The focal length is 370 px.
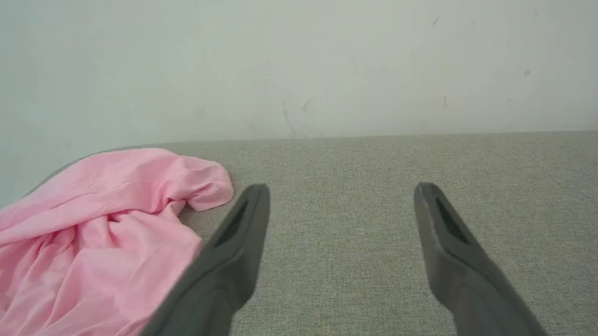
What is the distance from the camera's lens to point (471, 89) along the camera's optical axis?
22.32 inches

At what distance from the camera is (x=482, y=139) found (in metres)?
0.444

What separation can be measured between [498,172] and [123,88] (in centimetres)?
57.7

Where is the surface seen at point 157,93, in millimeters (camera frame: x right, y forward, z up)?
(-230, 639, 122)

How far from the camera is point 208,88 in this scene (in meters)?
0.624

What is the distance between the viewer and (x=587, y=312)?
0.744 ft

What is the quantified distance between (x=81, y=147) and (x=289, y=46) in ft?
1.401

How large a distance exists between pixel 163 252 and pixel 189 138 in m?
0.434

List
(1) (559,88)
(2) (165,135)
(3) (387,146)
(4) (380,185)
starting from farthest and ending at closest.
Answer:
(2) (165,135)
(1) (559,88)
(3) (387,146)
(4) (380,185)

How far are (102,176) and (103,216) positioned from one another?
0.048 metres

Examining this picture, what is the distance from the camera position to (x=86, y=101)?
2.175 ft

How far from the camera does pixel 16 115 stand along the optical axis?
69.6 cm

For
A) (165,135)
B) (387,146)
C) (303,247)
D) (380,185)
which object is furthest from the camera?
(165,135)

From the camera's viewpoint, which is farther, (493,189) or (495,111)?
(495,111)

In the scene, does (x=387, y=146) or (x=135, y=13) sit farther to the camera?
(x=135, y=13)

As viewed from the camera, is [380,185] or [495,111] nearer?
[380,185]

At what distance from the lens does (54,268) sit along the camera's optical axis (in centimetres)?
31.6

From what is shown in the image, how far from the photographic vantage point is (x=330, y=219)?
0.333 metres

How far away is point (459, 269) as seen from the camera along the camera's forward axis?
0.072 metres

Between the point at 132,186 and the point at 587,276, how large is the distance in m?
0.374

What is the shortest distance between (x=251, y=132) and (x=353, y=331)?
46.3 centimetres

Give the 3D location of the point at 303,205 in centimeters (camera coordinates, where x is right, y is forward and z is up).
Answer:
(0.4, 35.7, -3.5)

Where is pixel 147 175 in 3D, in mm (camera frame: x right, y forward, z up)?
(-137, 365, -7)
